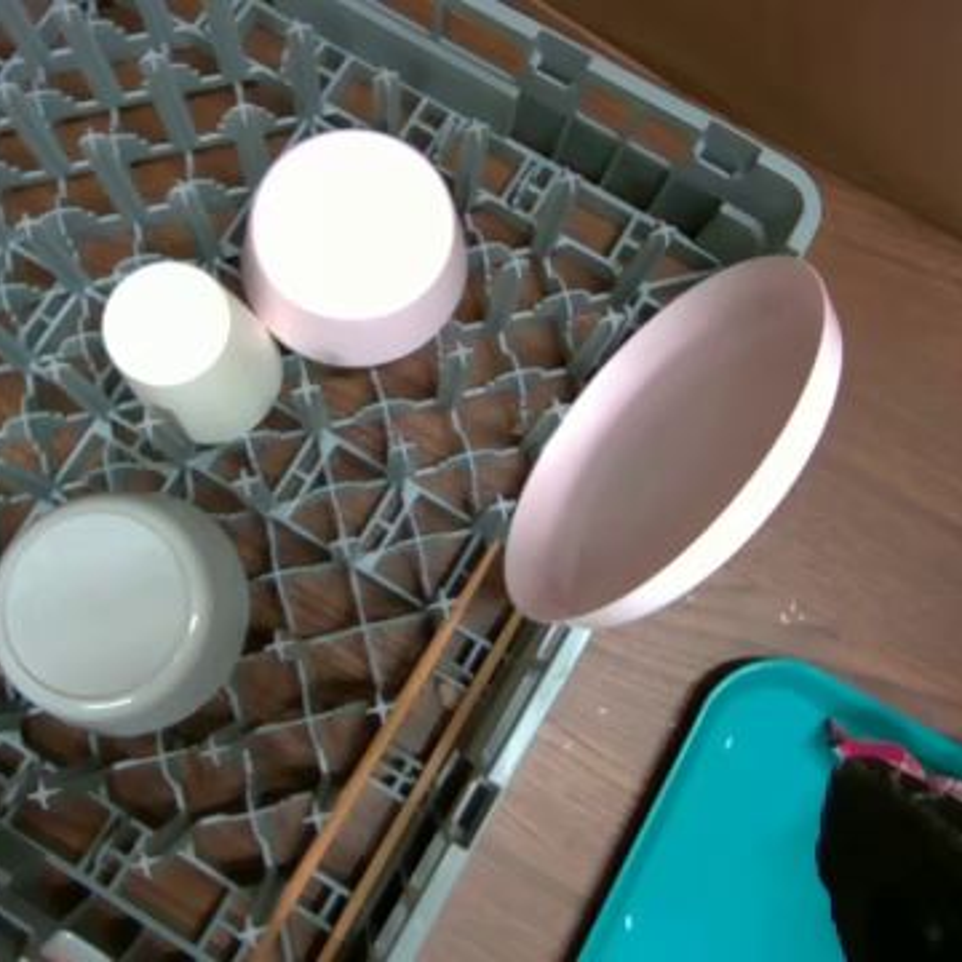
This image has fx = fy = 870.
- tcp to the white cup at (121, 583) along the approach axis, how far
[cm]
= 24.9
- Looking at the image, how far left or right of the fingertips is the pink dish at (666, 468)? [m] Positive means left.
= -0.113
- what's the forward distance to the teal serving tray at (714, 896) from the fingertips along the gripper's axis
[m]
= 0.241
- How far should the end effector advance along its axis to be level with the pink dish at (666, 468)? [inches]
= 11.0
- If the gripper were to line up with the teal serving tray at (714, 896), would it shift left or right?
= right
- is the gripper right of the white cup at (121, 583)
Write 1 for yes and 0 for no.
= 1
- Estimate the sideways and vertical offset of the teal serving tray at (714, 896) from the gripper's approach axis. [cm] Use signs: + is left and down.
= (-15.9, 32.1)
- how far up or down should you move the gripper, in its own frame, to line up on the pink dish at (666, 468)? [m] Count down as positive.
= 0.093
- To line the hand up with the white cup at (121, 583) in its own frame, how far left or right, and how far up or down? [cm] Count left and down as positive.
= (12.6, 13.3)
